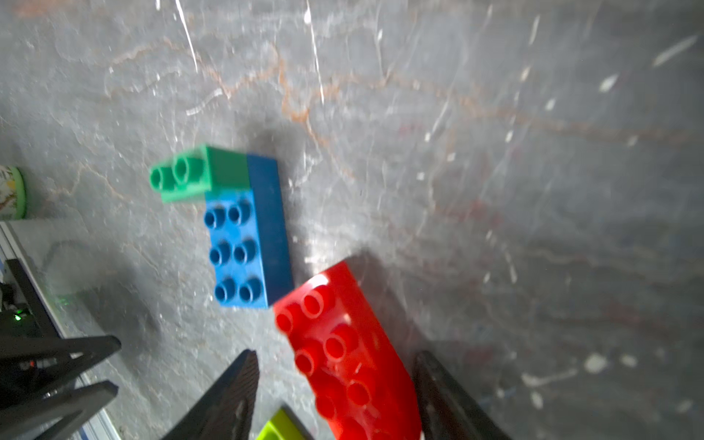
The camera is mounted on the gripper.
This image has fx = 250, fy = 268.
Turn the photo upside down with a half-turn. Is the dark green brick at pixel (194, 174) then to the right or left of the red brick at pixel (343, 351)?
Answer:
right
In image pixel coordinates, with x growing rightward, does the red brick at pixel (343, 351) have a smaller x value than the dark green brick at pixel (194, 174)?
Answer:
no
